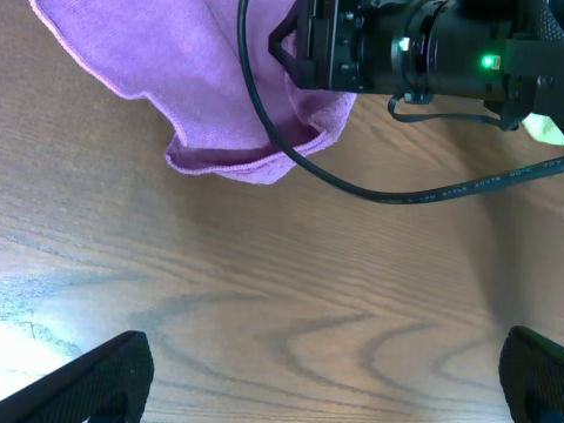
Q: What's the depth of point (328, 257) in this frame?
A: 371 millimetres
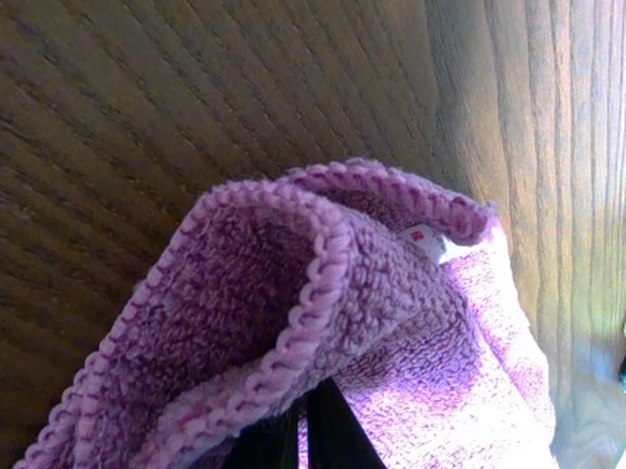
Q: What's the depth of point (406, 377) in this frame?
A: 103 millimetres
